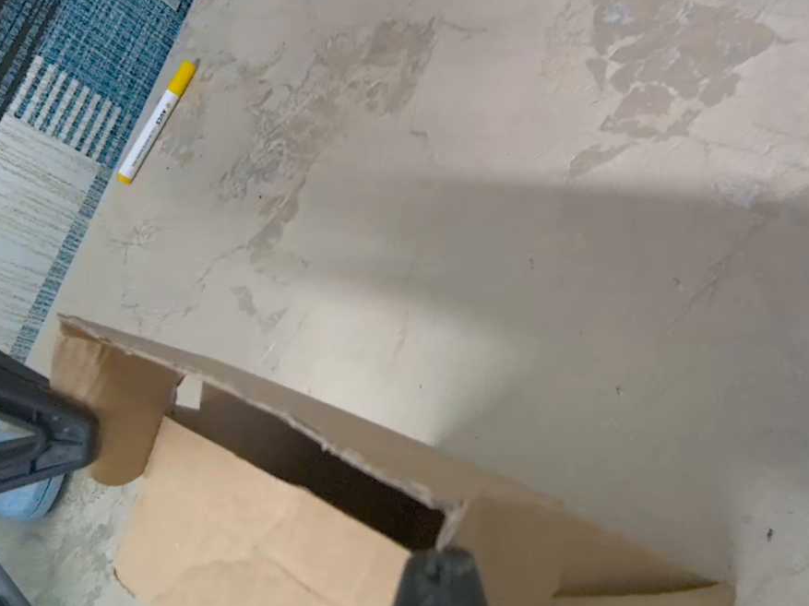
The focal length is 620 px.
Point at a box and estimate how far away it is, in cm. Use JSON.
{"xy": [289, 499], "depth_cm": 17.0}
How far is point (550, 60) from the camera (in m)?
0.389
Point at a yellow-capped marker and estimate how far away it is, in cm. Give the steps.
Pixel: (184, 73)
Edge pixels: (120, 180), (190, 61)
Span in the image = sqrt((190 - 120)^2 + (180 - 61)^2) = 138 px
Real span ≈ 14.1 cm
Depth = focal length * real span / span in the image = 620 * 14.1 / 138 = 63.3 cm
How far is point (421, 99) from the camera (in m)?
0.446
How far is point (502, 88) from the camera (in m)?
0.403
